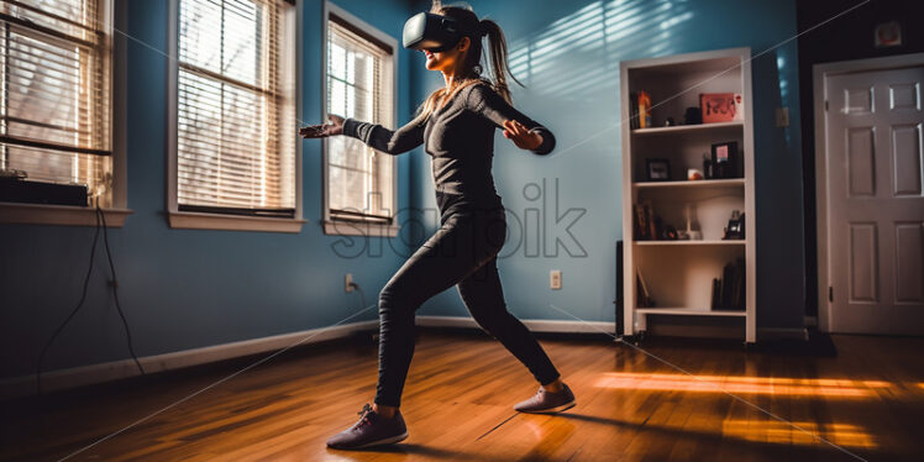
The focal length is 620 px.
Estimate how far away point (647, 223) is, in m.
3.91
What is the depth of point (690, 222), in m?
3.98
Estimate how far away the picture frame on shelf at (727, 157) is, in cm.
376.8
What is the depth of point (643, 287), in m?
3.98
